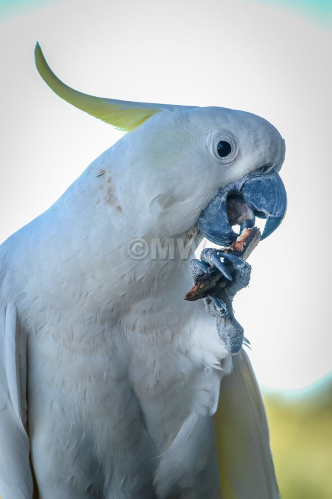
**Question:** depth of the piece of food in claw located at <215, 274>
**Answer:** About 0.441 m

**Question:** What is the maximum extent of the piece of food in claw located at <215, 274>?
**Answer:** About 0.070 m

